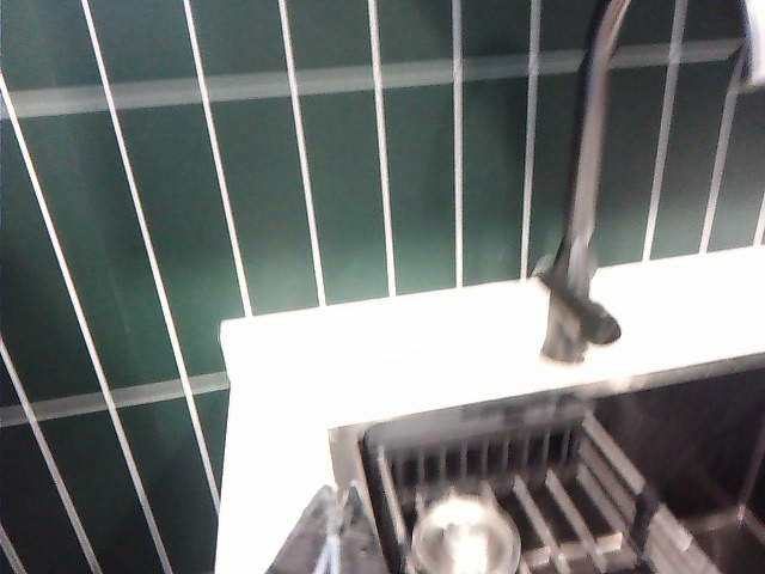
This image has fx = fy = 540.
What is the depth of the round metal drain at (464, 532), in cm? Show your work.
Physical span ≈ 8.4 cm
Edges: (414, 532), (516, 532)
Span in pixels = 516 - 414 = 102 px
Distance from the camera = focal length * physical span / span in pixels = 540 * 8.4 / 102 = 44.5 cm
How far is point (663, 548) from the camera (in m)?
0.400
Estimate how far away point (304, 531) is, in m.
0.082
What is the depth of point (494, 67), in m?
0.521
